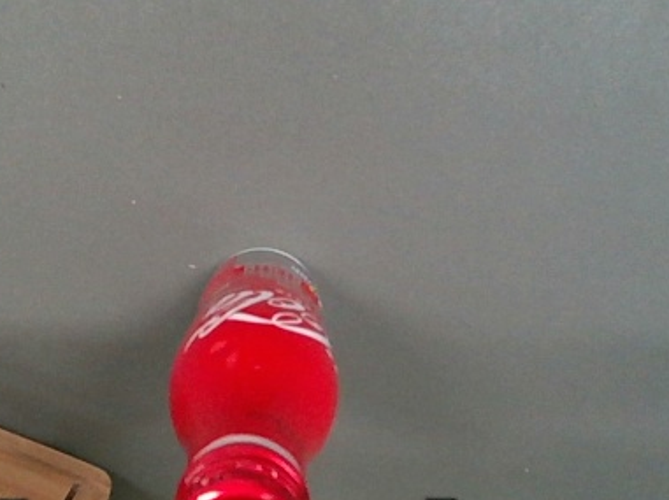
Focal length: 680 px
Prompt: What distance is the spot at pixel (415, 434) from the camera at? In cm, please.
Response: About 33.3cm

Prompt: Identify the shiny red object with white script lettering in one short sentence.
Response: It is a Coca-Cola bottle.

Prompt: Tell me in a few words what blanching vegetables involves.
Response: Briefly boiling, then chilling in ice water

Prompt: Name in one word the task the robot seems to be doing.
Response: Grasping

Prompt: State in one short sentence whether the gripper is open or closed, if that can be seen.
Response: The gripper's fingers aren't clearly visible, so I can't tell.

